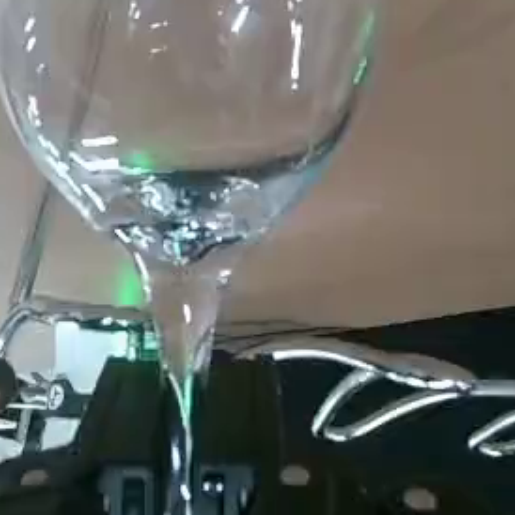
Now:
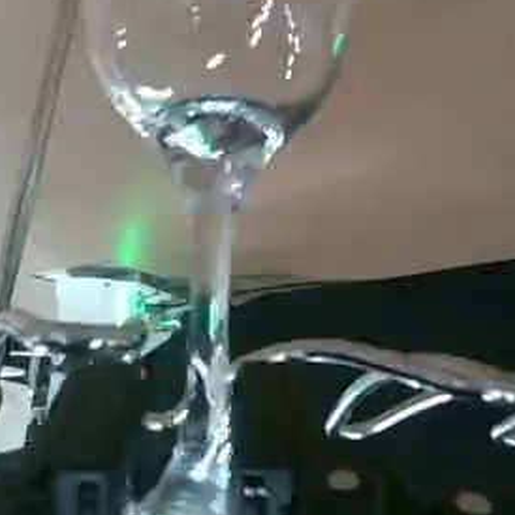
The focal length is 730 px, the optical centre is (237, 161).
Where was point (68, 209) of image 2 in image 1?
[73, 249]
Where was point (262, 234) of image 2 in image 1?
[263, 277]
